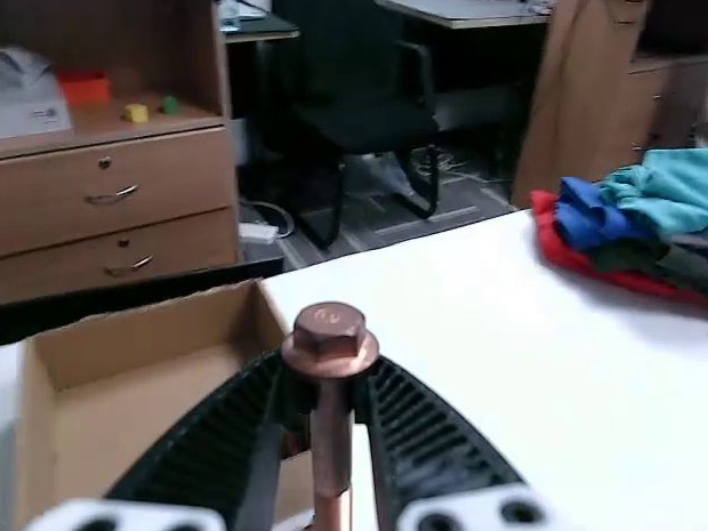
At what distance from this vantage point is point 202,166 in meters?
1.206

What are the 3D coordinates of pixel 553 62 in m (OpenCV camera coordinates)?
(0.837, -0.854, 2.178)

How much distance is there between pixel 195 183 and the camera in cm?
122.4

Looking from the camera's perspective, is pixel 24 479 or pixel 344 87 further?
pixel 344 87

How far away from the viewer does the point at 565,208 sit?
538 mm

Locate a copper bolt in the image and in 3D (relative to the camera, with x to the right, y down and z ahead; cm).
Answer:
(329, 337), at (-0.6, 1.6, 11.7)

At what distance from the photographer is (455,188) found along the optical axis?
262.7cm

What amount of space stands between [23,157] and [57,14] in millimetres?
393

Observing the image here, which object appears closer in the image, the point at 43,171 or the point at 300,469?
the point at 300,469

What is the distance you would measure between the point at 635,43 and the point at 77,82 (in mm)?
1804

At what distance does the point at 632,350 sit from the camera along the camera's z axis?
1.346 feet

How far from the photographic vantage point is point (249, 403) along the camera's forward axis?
0.345ft

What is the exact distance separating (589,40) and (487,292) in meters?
1.928

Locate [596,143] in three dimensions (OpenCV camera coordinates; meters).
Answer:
(0.982, -0.494, 2.096)

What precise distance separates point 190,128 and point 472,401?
99.2 centimetres

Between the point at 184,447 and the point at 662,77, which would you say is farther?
the point at 662,77

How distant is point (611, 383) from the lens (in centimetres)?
38.1

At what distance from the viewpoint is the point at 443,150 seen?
312.4cm
